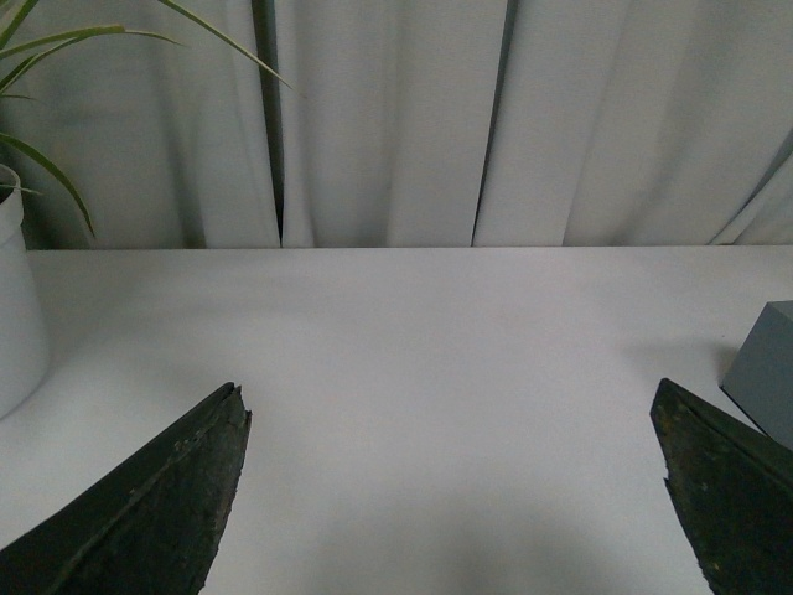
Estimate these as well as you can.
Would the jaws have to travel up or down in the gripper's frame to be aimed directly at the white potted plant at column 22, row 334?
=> Down.
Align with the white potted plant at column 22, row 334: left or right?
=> Left.
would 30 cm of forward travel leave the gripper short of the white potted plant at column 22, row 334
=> No.
